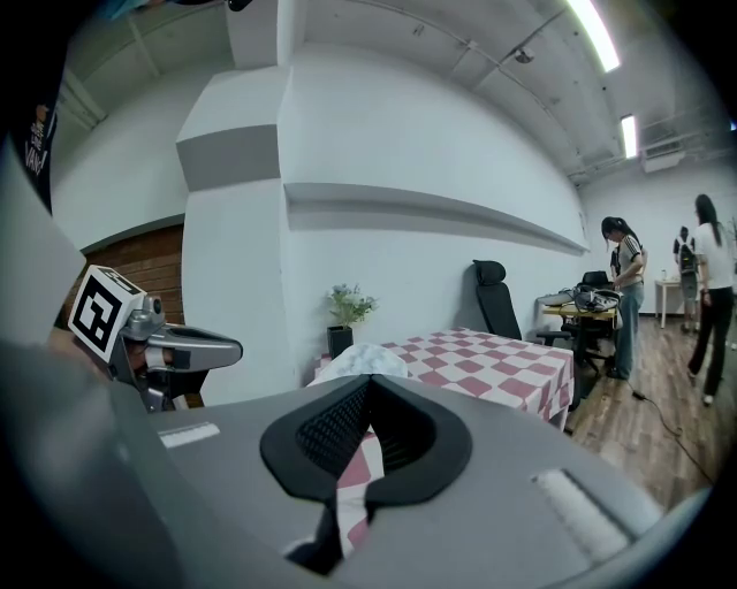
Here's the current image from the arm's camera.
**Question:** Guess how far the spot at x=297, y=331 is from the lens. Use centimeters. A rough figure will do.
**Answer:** roughly 75 cm

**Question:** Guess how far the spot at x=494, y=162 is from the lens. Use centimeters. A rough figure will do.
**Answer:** roughly 101 cm

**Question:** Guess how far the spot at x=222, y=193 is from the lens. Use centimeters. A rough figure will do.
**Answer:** roughly 49 cm

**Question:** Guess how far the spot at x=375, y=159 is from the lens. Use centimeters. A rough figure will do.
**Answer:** roughly 70 cm

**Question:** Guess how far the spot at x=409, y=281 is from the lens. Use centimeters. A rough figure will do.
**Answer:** roughly 92 cm

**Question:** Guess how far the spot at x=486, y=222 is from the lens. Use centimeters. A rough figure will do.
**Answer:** roughly 114 cm

